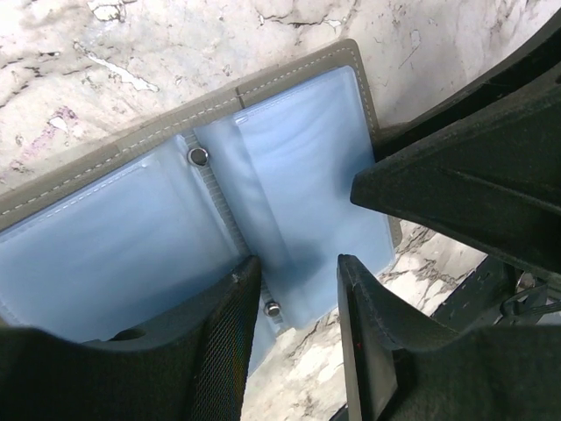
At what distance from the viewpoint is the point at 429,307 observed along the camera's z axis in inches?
9.32

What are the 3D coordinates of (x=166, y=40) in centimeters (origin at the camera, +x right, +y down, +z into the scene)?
(-3.5, -5.2, 12.1)

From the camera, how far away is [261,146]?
13.1 centimetres

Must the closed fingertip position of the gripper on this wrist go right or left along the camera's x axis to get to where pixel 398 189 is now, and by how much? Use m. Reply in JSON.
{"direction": "right", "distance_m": 0.036}

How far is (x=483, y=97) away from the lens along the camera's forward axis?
0.438 ft

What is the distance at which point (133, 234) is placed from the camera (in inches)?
4.89

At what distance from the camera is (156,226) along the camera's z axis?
127 mm

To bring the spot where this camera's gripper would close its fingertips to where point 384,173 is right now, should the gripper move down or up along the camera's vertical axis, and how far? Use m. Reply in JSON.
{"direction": "up", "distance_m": 0.034}

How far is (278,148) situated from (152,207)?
0.151ft

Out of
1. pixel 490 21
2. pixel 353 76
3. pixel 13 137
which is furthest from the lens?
pixel 490 21

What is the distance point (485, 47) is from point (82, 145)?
205mm

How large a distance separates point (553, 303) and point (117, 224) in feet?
1.089

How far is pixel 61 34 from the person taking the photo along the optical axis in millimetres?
108

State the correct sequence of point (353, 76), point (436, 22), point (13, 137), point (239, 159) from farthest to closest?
point (436, 22), point (353, 76), point (239, 159), point (13, 137)

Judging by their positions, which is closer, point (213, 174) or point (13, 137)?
point (13, 137)

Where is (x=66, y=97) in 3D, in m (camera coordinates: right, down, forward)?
(-0.059, -0.031, 0.112)

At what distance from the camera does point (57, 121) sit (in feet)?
0.368

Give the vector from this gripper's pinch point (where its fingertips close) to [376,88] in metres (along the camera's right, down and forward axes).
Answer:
(0.036, -0.076, 0.020)

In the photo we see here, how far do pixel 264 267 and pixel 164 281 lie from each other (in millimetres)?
37

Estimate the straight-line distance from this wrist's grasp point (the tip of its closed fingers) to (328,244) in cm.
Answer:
1.7

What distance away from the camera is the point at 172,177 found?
127 millimetres

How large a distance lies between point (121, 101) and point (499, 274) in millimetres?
280

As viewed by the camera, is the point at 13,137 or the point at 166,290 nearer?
the point at 13,137

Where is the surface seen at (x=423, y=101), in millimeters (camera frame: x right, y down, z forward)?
(73, -55, 187)

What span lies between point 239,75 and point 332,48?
43mm

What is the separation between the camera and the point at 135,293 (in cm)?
12.7
